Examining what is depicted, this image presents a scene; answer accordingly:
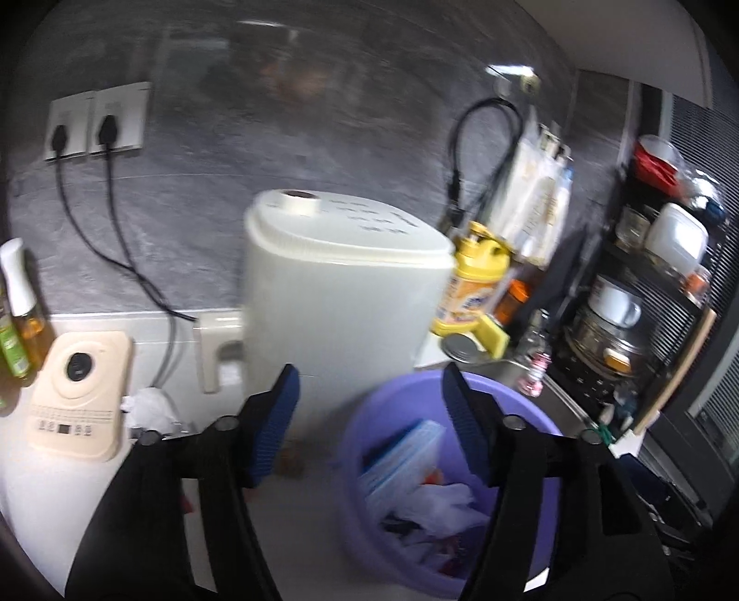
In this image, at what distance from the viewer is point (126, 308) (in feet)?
1.07

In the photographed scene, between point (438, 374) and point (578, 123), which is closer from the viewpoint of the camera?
point (438, 374)

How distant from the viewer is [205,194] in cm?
31.5

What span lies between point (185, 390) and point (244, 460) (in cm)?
34.4

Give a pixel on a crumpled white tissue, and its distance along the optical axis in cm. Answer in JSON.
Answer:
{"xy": [148, 407], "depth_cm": 25.3}

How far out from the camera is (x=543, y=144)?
0.44 m

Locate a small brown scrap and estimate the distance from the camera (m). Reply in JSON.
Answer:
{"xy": [291, 458], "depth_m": 0.274}

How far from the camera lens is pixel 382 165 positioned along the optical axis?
0.41 metres

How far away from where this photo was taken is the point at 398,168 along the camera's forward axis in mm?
418

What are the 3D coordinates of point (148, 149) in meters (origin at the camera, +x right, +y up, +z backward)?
(-0.278, 0.186, -0.241)

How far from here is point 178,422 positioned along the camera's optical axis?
0.893ft

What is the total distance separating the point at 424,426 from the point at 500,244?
1.365 ft

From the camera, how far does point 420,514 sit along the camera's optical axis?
0.20 m

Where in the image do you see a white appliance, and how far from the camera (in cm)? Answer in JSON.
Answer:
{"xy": [342, 296], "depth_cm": 21.2}

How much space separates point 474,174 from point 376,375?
424 millimetres

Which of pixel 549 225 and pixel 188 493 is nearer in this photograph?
pixel 188 493

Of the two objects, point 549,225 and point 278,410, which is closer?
point 278,410

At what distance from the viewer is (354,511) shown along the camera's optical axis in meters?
0.12

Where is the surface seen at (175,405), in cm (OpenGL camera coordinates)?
(-25.5, -14.3, -29.2)

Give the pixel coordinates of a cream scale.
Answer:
(79, 389)

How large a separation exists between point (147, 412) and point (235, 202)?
0.30 meters
